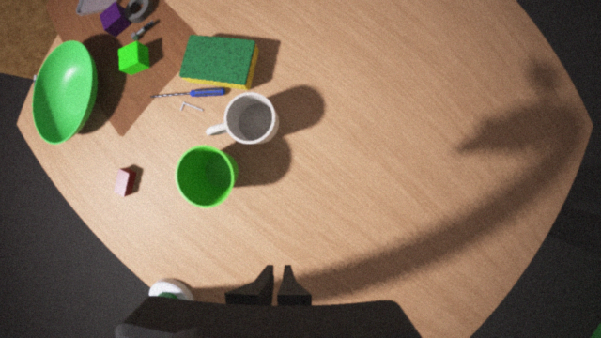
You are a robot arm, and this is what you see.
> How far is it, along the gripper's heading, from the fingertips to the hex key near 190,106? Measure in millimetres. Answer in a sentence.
Counting only the direction the gripper points, the hex key near 190,106 is ahead of the jaw tips by 258 millimetres.
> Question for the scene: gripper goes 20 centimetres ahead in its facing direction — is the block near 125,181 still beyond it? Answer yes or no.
Yes
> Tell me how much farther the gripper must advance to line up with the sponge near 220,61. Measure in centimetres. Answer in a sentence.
The axial distance from the jaws to the sponge near 220,61 is 21.5 centimetres.
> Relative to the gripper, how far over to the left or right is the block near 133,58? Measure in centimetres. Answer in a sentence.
Lining my fingers up with the block near 133,58 takes a sideways move of 25.4 centimetres to the left.
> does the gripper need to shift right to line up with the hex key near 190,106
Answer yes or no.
No
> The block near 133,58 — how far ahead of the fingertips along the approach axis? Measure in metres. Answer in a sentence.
Moving straight along its axis, the tool tip reaches the level of the block near 133,58 after 0.215 metres.
